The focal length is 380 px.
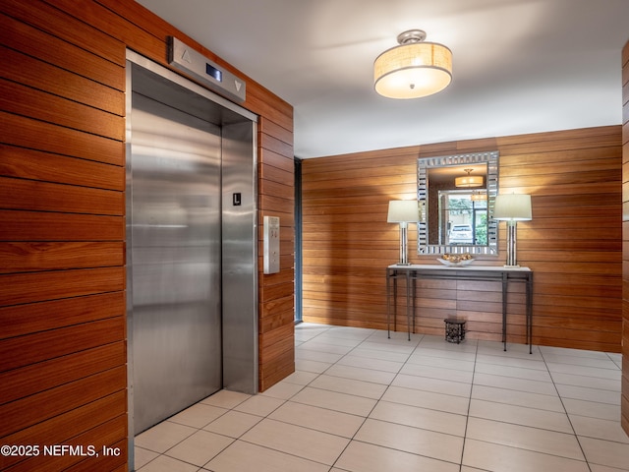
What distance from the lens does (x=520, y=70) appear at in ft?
9.25

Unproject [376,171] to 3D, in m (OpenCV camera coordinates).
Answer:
(0.86, -0.89, 5.30)

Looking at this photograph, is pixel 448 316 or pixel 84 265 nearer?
pixel 84 265

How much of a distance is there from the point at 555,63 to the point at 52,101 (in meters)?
3.08

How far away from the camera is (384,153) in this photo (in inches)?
206

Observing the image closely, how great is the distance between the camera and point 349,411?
279cm

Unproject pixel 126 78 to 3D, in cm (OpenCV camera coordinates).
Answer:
(-97, -81, 197)

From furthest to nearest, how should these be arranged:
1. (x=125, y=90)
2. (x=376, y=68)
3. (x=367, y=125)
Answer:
(x=367, y=125) > (x=376, y=68) > (x=125, y=90)

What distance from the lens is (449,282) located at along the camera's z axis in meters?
4.88

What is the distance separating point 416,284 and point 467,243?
2.73 ft

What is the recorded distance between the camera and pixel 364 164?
5.37 m

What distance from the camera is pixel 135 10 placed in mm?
2012

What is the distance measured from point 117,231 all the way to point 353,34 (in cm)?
175

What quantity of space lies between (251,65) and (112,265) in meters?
1.71

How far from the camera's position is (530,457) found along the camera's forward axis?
2201mm

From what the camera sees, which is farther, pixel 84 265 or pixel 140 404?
pixel 140 404

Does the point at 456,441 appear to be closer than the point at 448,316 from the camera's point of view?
Yes

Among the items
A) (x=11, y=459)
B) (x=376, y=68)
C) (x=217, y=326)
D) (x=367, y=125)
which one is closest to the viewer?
(x=11, y=459)

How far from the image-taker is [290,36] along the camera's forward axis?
7.75 feet

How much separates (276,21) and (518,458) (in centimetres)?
285

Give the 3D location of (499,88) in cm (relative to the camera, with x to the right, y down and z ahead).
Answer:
(153, -121, 317)

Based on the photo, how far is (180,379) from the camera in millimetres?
2820

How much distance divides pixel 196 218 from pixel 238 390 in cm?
144
